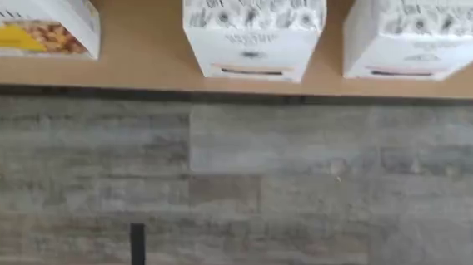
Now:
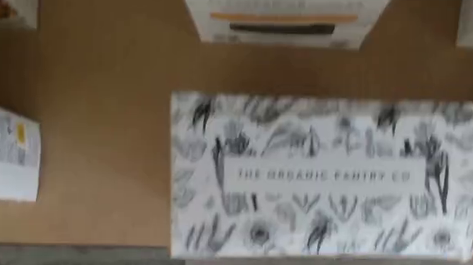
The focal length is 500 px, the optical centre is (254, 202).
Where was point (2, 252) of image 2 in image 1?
[70, 107]
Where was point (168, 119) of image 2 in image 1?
[179, 9]
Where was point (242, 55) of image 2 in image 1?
out of view
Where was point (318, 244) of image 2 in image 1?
[251, 25]
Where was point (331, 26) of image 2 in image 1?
out of view
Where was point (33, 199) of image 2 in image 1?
[96, 58]
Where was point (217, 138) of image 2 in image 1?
out of view
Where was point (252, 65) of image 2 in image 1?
out of view
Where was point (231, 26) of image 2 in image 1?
out of view
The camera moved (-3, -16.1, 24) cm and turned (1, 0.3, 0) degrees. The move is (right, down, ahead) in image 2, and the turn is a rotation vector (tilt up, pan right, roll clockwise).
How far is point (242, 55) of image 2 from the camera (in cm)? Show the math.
Match in image 1: out of view, so can't triangulate
Depth ~ 37.5 cm
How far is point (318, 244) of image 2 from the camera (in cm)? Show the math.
Match in image 1: (251, 25)
Lens distortion: small
Corrected for the turn = (251, 25) rotated by (-1, -0.3, 0) degrees = (248, 35)
Disparity in y = 35 - 244 = -209 px
Pixels from centre = 35 - 202 = -167 px
Depth = (focal length * move down - pixels from centre * move ahead) / disparity = (500 * (-16.1) - (-167) * 24) / (-209) = (-8050 - (-4008)) / (-209) = -4042 / (-209) = 19.3 cm
